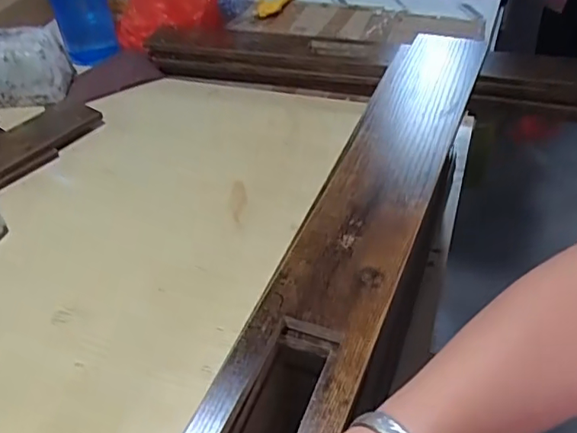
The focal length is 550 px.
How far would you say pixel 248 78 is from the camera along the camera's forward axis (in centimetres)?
102.0

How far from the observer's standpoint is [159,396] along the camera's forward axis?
1.756 ft

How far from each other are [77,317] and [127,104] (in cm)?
46.1

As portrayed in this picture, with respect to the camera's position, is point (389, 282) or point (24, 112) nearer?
point (389, 282)

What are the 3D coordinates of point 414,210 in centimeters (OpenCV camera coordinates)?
(10.4, -0.4, 45.6)

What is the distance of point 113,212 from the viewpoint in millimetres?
776

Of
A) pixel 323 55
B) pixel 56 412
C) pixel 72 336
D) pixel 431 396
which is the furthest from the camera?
pixel 323 55

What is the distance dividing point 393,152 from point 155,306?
0.31 meters

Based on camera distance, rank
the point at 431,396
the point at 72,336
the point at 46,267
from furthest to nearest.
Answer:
the point at 46,267 → the point at 72,336 → the point at 431,396

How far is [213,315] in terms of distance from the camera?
2.025ft

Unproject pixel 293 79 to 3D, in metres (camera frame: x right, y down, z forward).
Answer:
(0.009, -0.238, 0.992)

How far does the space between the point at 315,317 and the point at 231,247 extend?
346mm

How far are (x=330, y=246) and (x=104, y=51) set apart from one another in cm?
89.4

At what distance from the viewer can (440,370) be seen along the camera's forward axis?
30.2cm

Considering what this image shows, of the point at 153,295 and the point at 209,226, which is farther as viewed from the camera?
the point at 209,226

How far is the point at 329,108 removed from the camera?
936 mm

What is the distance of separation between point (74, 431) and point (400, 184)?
38.6 cm

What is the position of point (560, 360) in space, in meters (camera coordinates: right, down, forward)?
(0.144, 0.076, 0.286)

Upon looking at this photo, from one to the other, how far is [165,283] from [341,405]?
1.229ft

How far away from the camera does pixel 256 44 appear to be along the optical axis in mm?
1014

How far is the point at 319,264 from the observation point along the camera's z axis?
41.2cm

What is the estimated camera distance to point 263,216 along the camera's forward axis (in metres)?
0.75

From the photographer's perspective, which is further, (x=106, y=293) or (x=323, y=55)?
(x=323, y=55)
